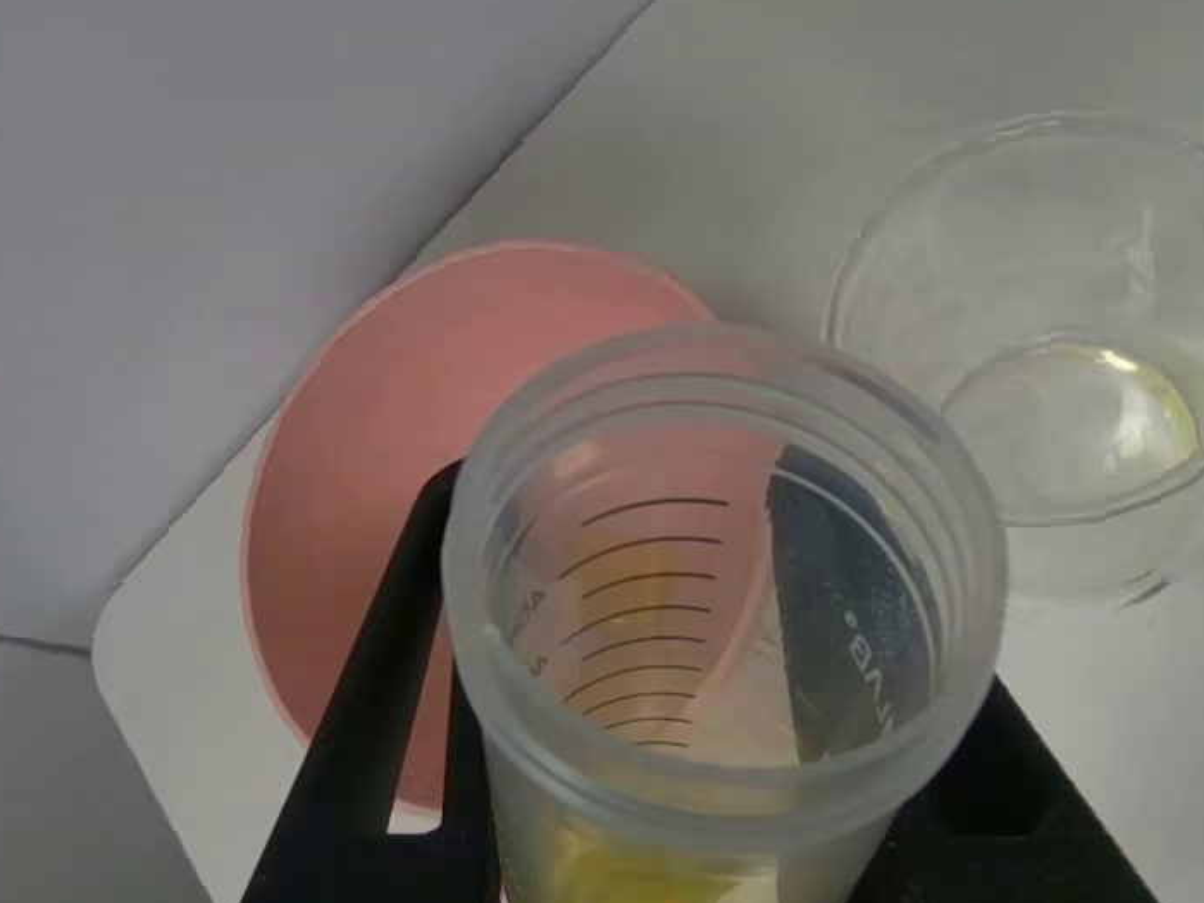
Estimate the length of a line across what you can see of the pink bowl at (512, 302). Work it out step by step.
Physical size ≈ 13.5 cm
Edge pixels: (247, 614), (596, 249)
Size in pixels = √((596 - 247)² + (614 - 249)²) = 505 px
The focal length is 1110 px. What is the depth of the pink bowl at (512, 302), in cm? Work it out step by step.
Depth = focal length × physical size / size in pixels = 1110 × 13.5 / 505 = 29.7 cm
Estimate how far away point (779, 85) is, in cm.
35.4
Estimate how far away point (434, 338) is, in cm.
32.2
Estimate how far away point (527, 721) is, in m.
0.075
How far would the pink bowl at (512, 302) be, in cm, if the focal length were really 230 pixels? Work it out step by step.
Depth = focal length × physical size / size in pixels = 230 × 13.5 / 505 = 6.1 cm
